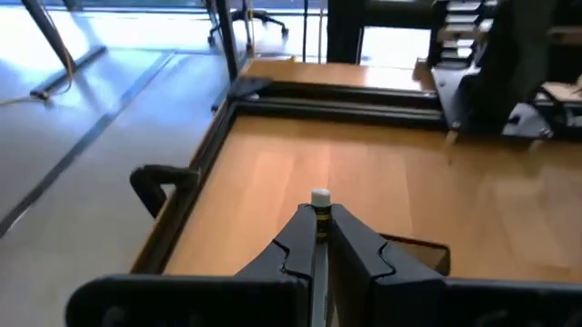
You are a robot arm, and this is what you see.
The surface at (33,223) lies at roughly 130.2cm from the camera.
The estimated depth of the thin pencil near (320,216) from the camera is 9.6cm.
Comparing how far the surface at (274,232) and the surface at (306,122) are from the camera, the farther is the surface at (306,122).
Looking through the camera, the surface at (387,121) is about 41.5cm away.
